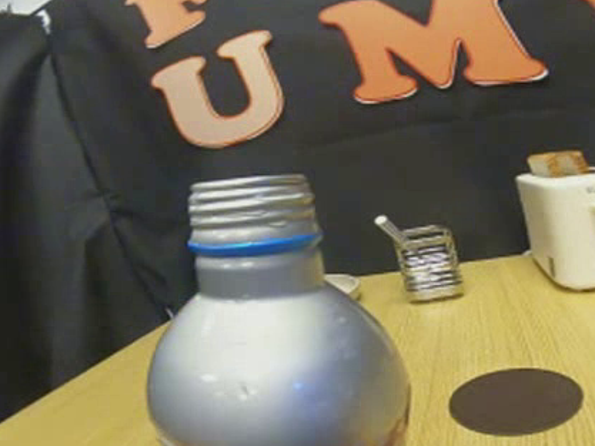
**Question:** How far off is the spot at (221, 238) from the bottle seen at (280, 392)?
a. 0.039 m b. 0.070 m
**Answer:** a

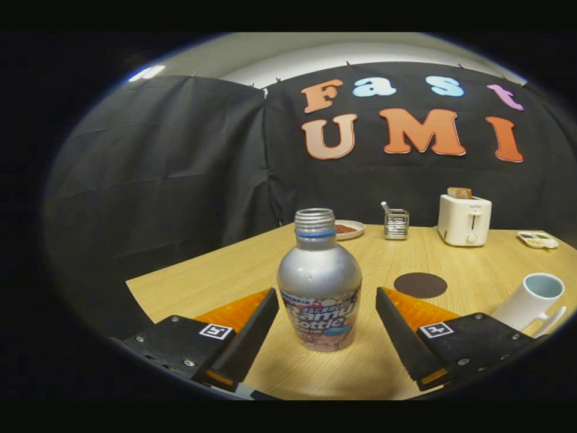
**Question:** How far off is the bottle seen at (318, 282) from the spot at (252, 287)?
a. 0.275 m b. 0.196 m c. 0.387 m d. 0.545 m
**Answer:** a

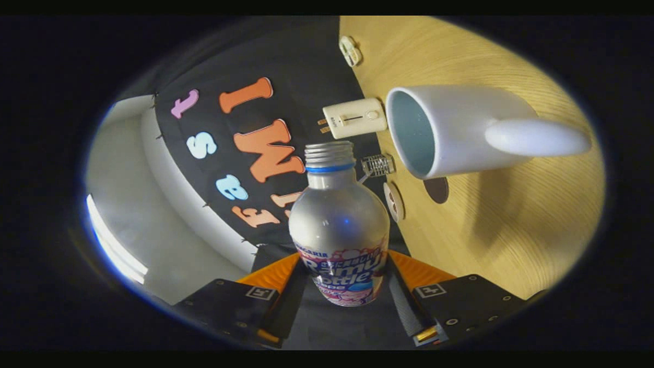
**Question:** How far off is the pale switch box seen at (354, 117) from the bottle seen at (340, 226)?
a. 0.041 m b. 0.089 m c. 0.429 m d. 0.196 m
**Answer:** c

